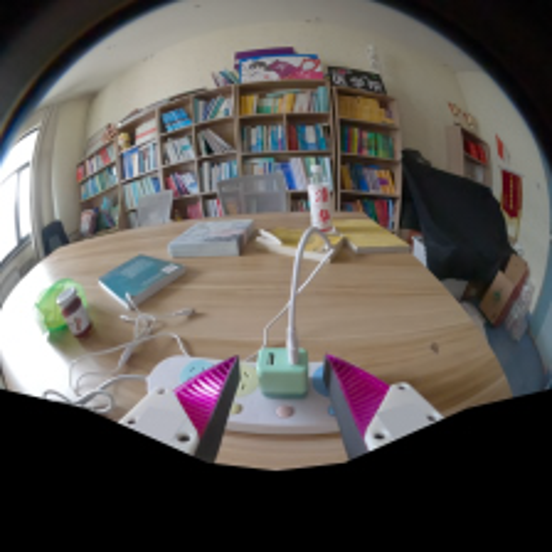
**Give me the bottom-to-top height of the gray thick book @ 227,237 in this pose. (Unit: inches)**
1.8 inches

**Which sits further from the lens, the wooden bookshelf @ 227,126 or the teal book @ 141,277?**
the wooden bookshelf

